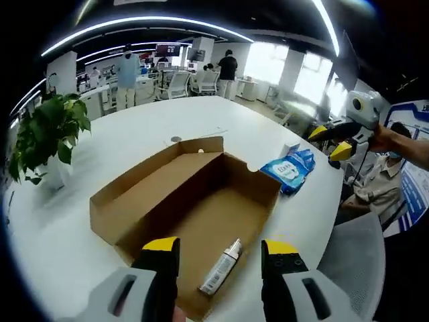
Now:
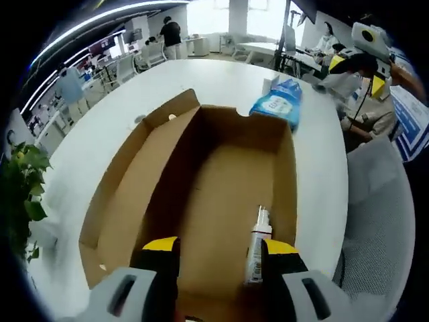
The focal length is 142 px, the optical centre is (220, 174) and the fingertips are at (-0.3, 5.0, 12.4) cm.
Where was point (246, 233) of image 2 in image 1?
[218, 254]
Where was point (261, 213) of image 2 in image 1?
[236, 244]
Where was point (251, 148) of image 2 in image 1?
[248, 197]
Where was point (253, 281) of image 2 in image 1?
[207, 287]
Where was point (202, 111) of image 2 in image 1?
[222, 156]
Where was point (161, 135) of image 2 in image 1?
[186, 161]
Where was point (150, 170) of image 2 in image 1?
[166, 184]
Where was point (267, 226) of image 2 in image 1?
[236, 254]
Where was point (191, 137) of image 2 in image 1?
[207, 172]
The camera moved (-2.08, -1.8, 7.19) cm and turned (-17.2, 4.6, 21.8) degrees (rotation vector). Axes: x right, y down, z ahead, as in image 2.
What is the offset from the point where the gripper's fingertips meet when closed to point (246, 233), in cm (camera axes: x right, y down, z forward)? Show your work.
Same point in image 1: (218, 254)
Lens distortion: too large to triangulate
Estimated depth ≈ 19.6 cm
Right of the camera ≈ 3.7 cm
Down from the camera ≈ 8.8 cm
Offset = (right, down, depth) − fingertips = (3.7, 8.8, 19.6) − (-0.3, 5.0, 12.4) = (4.0, 3.8, 7.2) cm
Between the fingers? no
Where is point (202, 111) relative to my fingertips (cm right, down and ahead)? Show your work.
Same point in image 1: (222, 156)
Lens distortion: small
Corrected for the turn = (222, 156) rotated by (17.2, -4.6, -21.8) degrees = (194, 113)
Disparity in x = 194 − 202 = -8 px, too small to triangulate
Estimated depth ≈ 22.4 cm
Right of the camera ≈ -3.2 cm
Down from the camera ≈ -10.8 cm
Offset = (right, down, depth) − fingertips = (-3.2, -10.8, 22.4) − (-0.3, 5.0, 12.4) = (-2.9, -15.8, 10.0) cm
Between the fingers? no
